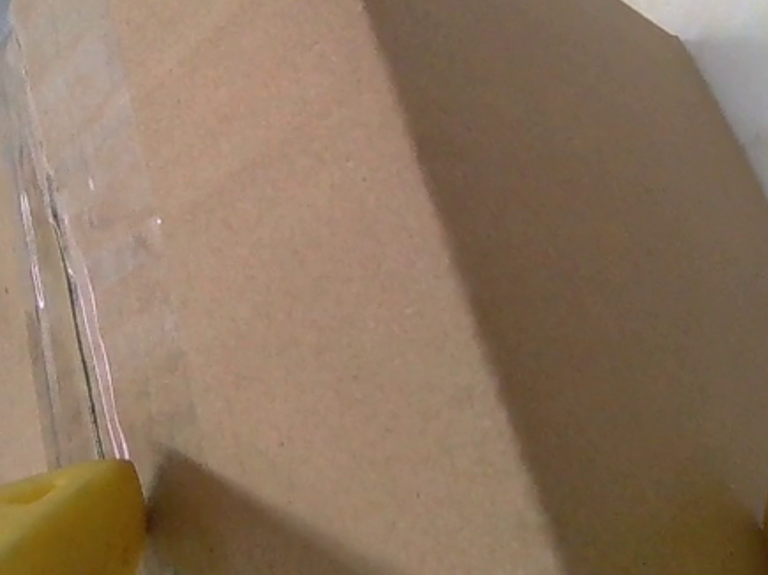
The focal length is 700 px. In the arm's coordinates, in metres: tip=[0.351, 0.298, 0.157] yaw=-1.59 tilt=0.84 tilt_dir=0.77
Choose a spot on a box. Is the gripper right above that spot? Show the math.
Box: pixel (355, 224)
Where the gripper would land: (457, 493)
Gap right in the image ~ 0.003 m
Gap up in the image ~ 0.034 m
Image right, in the arm's axes = (cos(yaw), sin(yaw)) = (cos(-1.59), sin(-1.59)) = (-0.019, -1.000)
Image up, in the arm's axes = (-sin(yaw), cos(yaw)) = (1.000, -0.019)
Move = gap right * image right + gap up * image up = 0.003 * (-0.019, -1.000) + 0.034 * (1.000, -0.019) = (0.034, -0.004) m
Target = tip + move = (0.351, 0.298) + (0.034, -0.004) = (0.385, 0.294) m
Distance to move = sqrt(0.034**2 + (-0.004)**2) = 0.034 m
Lined up (within 0.02 m)? 0.034 >= 0.02, so no
